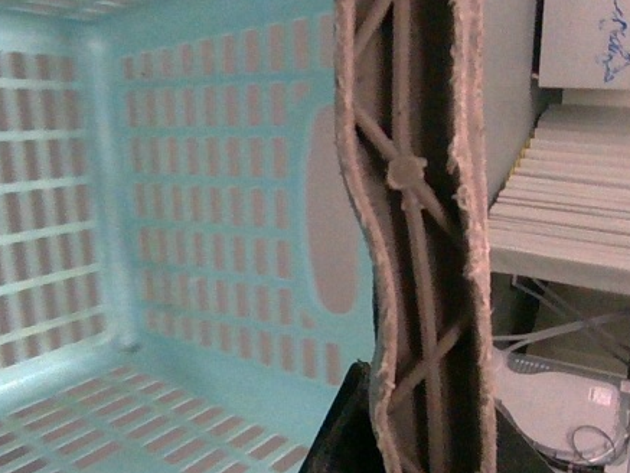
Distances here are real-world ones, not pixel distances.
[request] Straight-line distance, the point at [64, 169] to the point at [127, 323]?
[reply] 10.4 cm
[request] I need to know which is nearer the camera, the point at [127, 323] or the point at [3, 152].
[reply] the point at [3, 152]
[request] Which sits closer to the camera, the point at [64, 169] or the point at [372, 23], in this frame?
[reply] the point at [372, 23]
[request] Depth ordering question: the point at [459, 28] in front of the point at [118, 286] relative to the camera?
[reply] yes
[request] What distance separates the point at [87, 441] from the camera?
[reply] 30.3 cm
